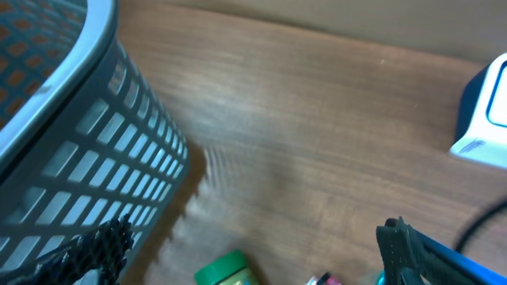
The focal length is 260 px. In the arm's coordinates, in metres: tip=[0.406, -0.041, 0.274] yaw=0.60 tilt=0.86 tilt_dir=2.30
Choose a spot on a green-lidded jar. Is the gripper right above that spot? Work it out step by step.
Green-lidded jar: at (227, 272)
Going straight down, the gripper lands at: (281, 245)
Error right in the image ~ -0.061 m
Error up in the image ~ -0.030 m
Image right, in the arm's axes = (cos(yaw), sin(yaw)) = (cos(0.60), sin(0.60)) = (0.825, 0.565)
Image up, in the arm's axes = (-sin(yaw), cos(yaw)) = (-0.565, 0.825)
Move = error right * image right + error up * image up = -0.061 * (0.825, 0.565) + (-0.030) * (-0.565, 0.825) = (-0.033, -0.059) m
New position = tip + move = (0.406, -0.041) + (-0.033, -0.059) = (0.373, -0.100) m
Length of the move = sqrt((-0.033)**2 + (-0.059)**2) = 0.068 m
Lined up (within 0.02 m)? 0.068 >= 0.02, so no
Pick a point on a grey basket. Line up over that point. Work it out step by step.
Grey basket: at (93, 161)
Going straight down, the gripper lands at: (281, 245)
Error right in the image ~ -0.142 m
Error up in the image ~ 0.060 m
Image right, in the arm's axes = (cos(yaw), sin(yaw)) = (cos(0.60), sin(0.60)) = (0.825, 0.565)
Image up, in the arm's axes = (-sin(yaw), cos(yaw)) = (-0.565, 0.825)
Move = error right * image right + error up * image up = -0.142 * (0.825, 0.565) + 0.060 * (-0.565, 0.825) = (-0.151, -0.031) m
New position = tip + move = (0.406, -0.041) + (-0.151, -0.031) = (0.255, -0.072) m
Length of the move = sqrt((-0.151)**2 + (-0.031)**2) = 0.154 m
Lined up before the move (within 0.02 m)? 0.154 >= 0.02, so no
